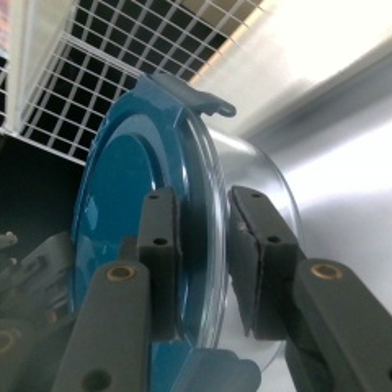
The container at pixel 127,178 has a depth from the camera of 18.7cm.
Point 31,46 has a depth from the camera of 25.9cm.
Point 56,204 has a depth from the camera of 135.4cm.
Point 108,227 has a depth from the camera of 20.4cm.
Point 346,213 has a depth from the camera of 18.0cm.
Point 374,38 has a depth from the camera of 19.0cm.
